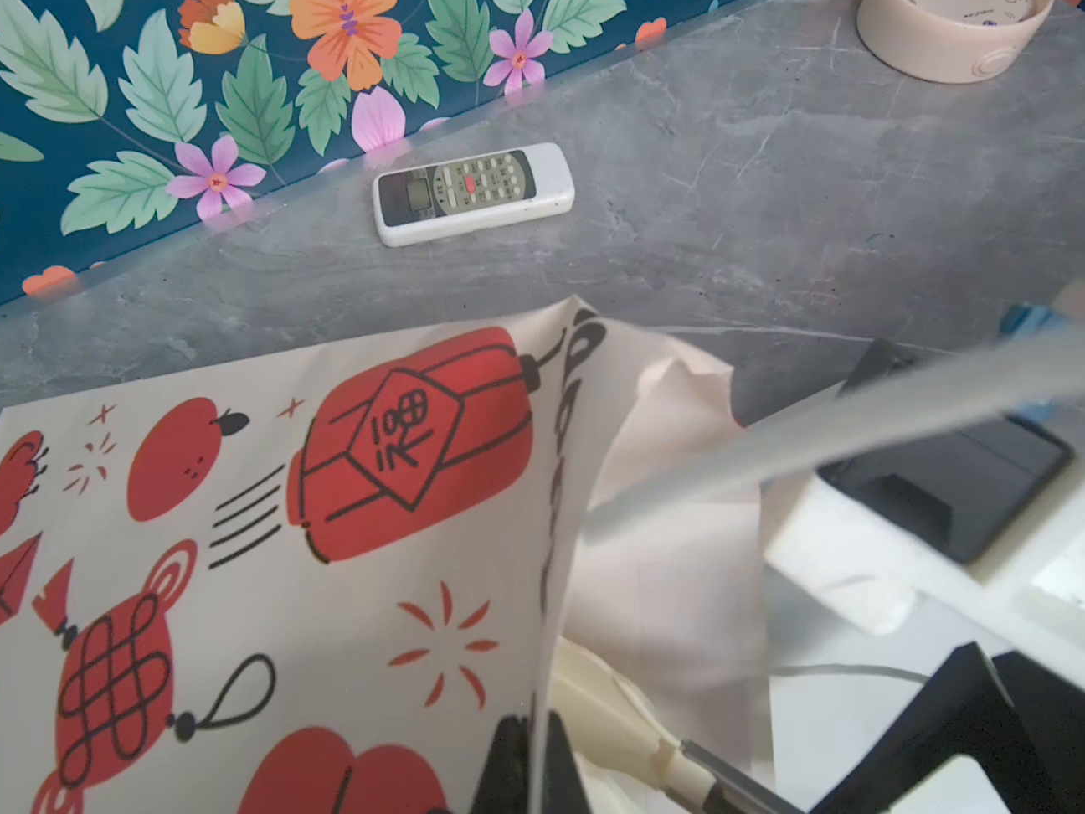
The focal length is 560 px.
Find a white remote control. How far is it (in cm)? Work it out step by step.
Pixel: (508, 186)
Edges: (373, 213), (569, 173)
Apparent span = √((569 − 373)² + (213 − 173)²) = 200 px
Actual span ≈ 13.3 cm
Distance = focal length × actual span ÷ apparent span = 560 × 13.3 ÷ 200 = 37.2 cm
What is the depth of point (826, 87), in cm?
43.4
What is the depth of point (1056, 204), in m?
0.378
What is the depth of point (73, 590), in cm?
18.6
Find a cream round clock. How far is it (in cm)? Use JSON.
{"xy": [954, 5], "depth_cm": 42.2}
